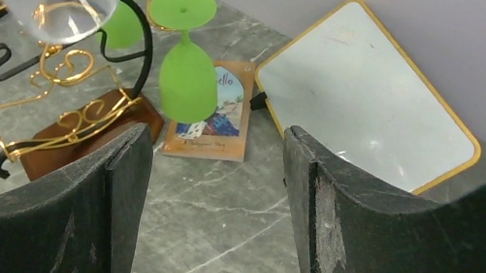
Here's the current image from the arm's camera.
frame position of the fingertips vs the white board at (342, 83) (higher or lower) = lower
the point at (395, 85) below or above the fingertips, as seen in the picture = above
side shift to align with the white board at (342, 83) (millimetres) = 163 right
